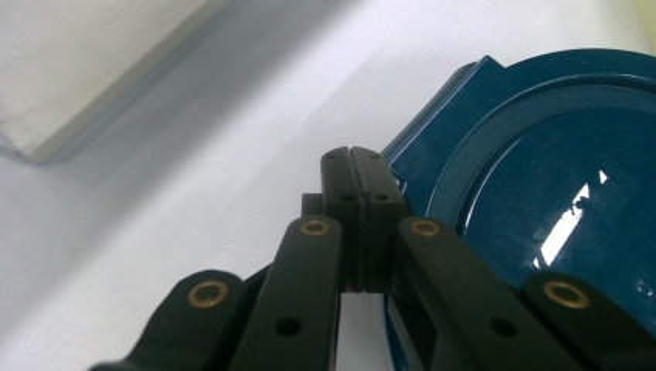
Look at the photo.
From the camera, how far is the blue lid seen at column 542, row 186?
1: 16 cm
2: 7 cm
3: 10 cm
Answer: 3: 10 cm
What depth does the camera see the point at column 260, row 172 at?
1: 8 cm
2: 16 cm
3: 4 cm
4: 2 cm
Answer: 2: 16 cm
How much further from the camera does the point at column 177, row 248 appear to be than the point at column 624, row 195?
1: 7 cm
2: 5 cm
3: 11 cm
Answer: 2: 5 cm
what depth is the point at column 591, row 20 at
1: 35 cm
2: 19 cm
Answer: 2: 19 cm
Please tell me the depth of the point at column 163, row 198 as seen from the camera.
1: 68 cm
2: 15 cm
3: 32 cm
Answer: 2: 15 cm
